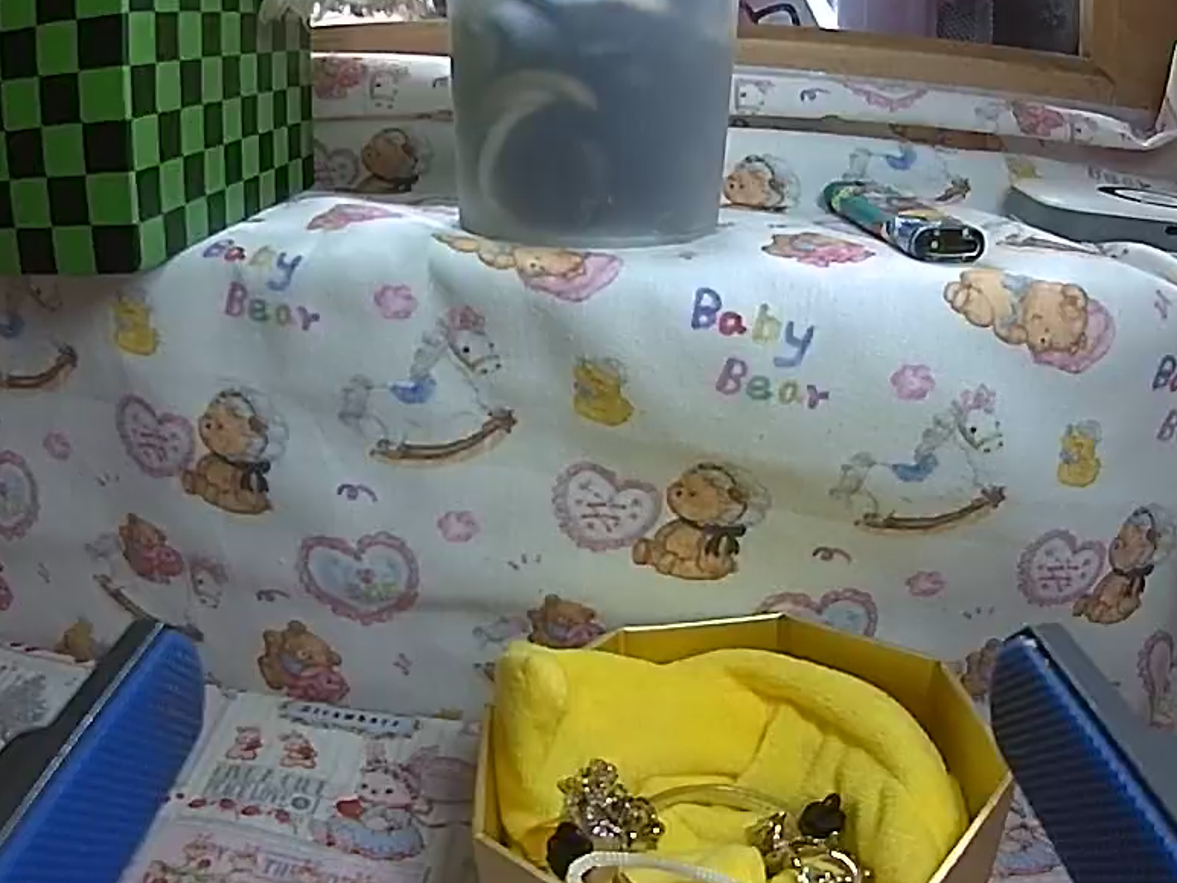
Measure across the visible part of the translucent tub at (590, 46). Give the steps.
Actual size ≈ 7.8 cm
Edges: (451, 47), (737, 47)
Size in pixels = 737 - 451 = 286 px
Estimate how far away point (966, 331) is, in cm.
22.1
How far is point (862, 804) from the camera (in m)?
0.199
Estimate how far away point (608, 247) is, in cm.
24.3
